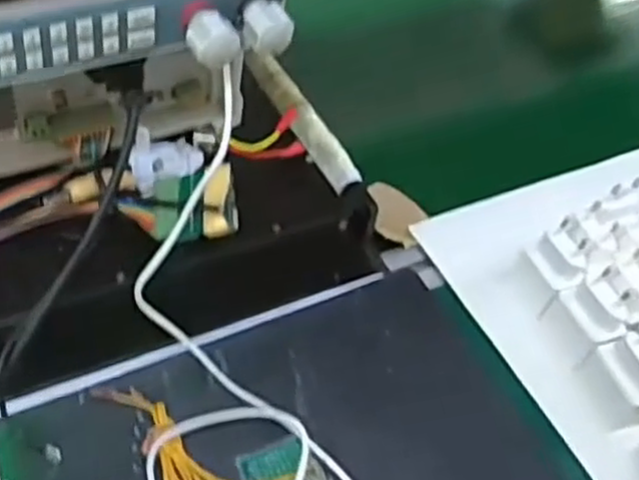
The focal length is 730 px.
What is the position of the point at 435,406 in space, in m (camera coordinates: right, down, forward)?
(0.068, 0.102, 0.498)

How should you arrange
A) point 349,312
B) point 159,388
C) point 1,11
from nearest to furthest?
point 1,11, point 159,388, point 349,312

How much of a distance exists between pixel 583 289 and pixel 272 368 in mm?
204

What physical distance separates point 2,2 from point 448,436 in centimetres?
36.1

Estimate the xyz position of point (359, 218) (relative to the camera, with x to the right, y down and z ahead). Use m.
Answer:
(0.027, -0.017, 0.559)

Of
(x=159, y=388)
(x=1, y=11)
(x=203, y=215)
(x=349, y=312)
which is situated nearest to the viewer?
(x=1, y=11)

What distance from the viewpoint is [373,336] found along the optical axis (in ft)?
1.705

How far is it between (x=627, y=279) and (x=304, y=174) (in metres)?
0.214

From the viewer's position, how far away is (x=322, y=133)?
57.3 centimetres

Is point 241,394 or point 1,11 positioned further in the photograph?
point 241,394

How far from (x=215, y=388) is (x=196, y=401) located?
1.5cm

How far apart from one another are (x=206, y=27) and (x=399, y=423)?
27.8 cm

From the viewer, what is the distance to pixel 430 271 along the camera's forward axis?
0.571 m

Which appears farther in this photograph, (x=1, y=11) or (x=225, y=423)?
(x=225, y=423)

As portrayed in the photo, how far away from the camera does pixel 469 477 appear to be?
18.62 inches

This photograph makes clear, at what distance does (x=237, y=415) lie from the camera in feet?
1.513

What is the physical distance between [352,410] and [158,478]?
0.423 feet

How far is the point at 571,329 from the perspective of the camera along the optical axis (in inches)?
21.45

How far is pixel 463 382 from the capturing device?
51.4 centimetres

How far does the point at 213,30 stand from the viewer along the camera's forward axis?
33.8 cm

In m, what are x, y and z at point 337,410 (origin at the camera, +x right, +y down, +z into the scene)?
(0.008, 0.105, 0.487)

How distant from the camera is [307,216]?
0.471 meters

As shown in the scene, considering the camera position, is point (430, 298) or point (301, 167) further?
point (430, 298)
